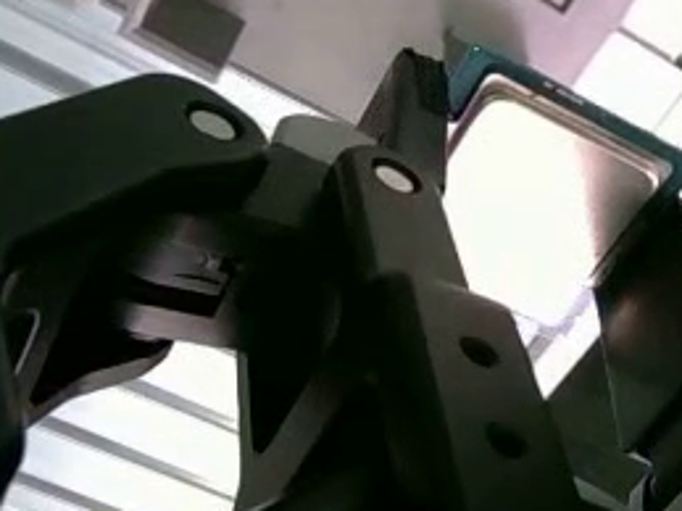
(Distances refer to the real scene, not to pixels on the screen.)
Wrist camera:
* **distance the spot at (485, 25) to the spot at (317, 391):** 10.5 inches.
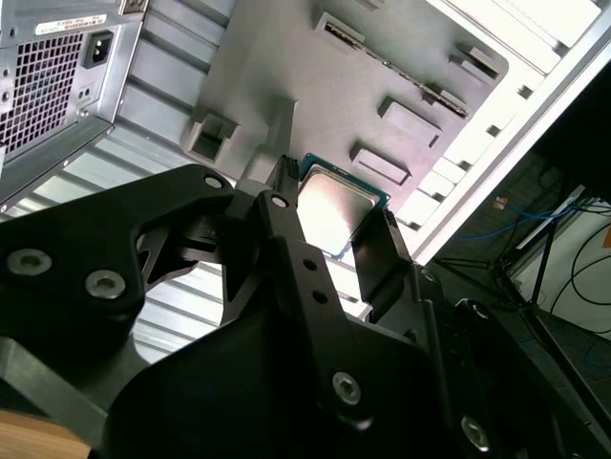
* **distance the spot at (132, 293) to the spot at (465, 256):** 62.0 inches.
